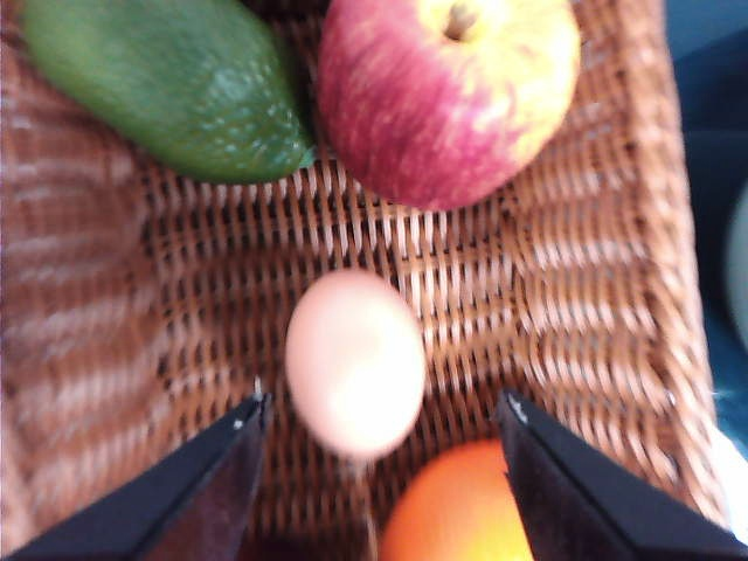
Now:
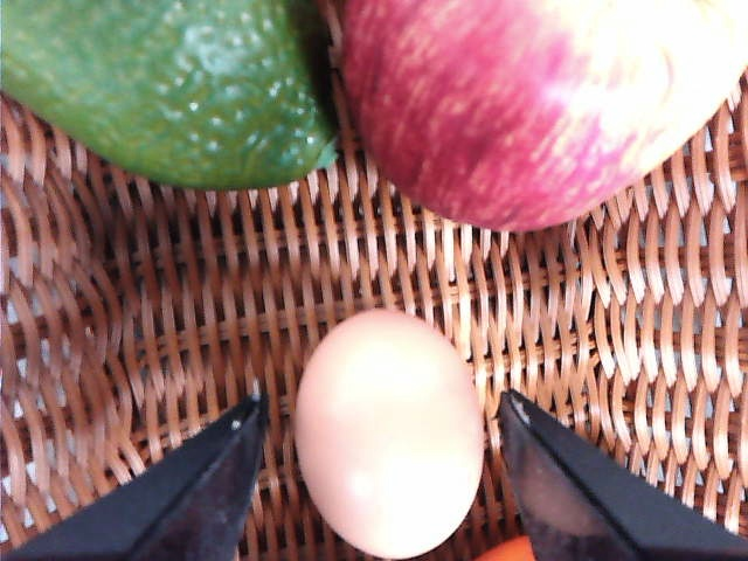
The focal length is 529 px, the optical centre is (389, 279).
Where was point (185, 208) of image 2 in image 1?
[203, 202]
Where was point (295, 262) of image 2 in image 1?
[284, 243]
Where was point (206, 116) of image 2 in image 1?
[227, 127]
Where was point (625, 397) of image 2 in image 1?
[539, 345]
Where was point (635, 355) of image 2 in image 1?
[543, 312]
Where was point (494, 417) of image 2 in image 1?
[442, 367]
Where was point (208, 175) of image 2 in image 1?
[227, 167]
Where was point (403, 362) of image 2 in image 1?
[362, 301]
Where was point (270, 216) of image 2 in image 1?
[266, 208]
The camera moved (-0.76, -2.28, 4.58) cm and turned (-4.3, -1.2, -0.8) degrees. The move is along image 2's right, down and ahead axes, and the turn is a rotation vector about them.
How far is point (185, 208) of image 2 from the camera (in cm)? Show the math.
Same point in image 1: (203, 202)
Lens distortion: small
Without the rotation = (203, 202) rotated by (4.3, 1.2, 0.8) degrees = (214, 159)
Disparity in y = 159 − 208 = -49 px
Pixels from centre = 159 − 279 = -120 px
Depth = (focal length × move down − pixels from centre × move ahead) / disparity = (529 × (-2.28) − (-120) × 4.58) / (-49) = (-1206.12 − (-549.6)) / (-49) = -656.52 / (-49) = 13.4 cm
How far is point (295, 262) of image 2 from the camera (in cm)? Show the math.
Same point in image 1: (284, 243)
Lens distortion: small
Without the rotation = (284, 243) rotated by (4.3, 1.2, 0.8) degrees = (295, 202)
Disparity in y = 202 − 262 = -60 px
Pixels from centre = 202 − 279 = -77 px
Depth = (focal length × move down − pixels from centre × move ahead) / disparity = (529 × (-2.28) − (-77) × 4.58) / (-60) = (-1206.12 − (-352.66)) / (-60) = -853.46 / (-60) = 14.2 cm
